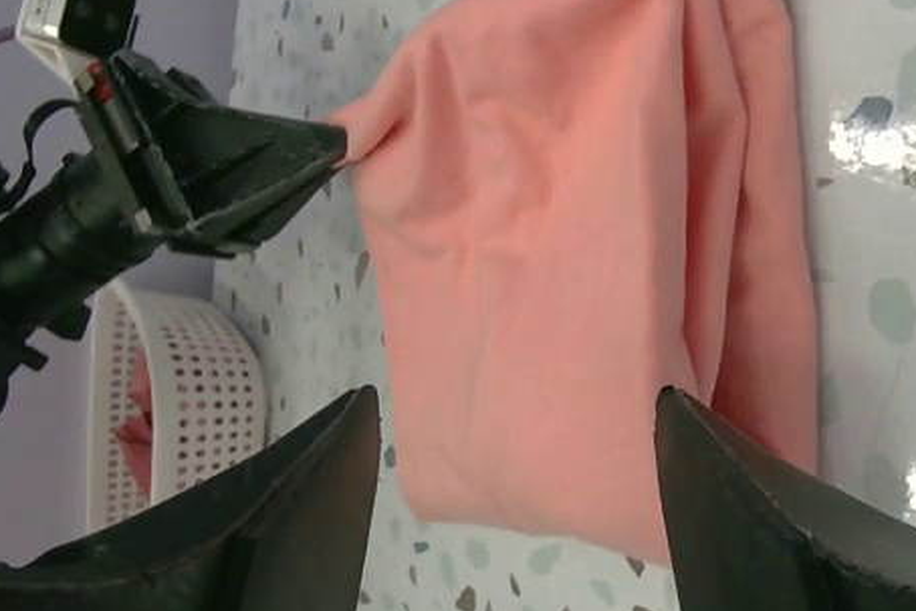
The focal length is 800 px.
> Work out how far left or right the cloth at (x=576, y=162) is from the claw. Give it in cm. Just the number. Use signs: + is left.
-1.9
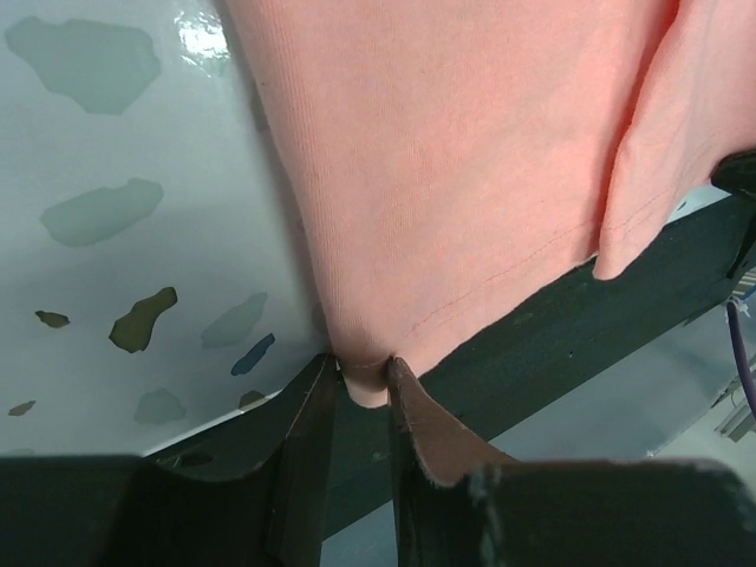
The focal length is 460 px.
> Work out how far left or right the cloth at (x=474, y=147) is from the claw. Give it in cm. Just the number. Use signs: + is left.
-3.2
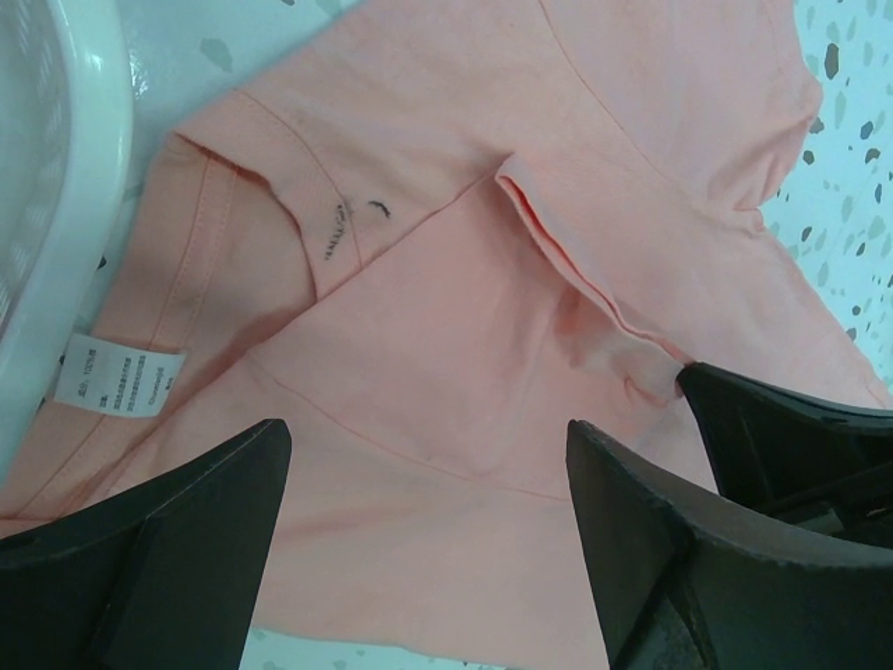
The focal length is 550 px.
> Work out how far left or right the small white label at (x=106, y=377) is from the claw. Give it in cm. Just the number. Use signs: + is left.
11.0
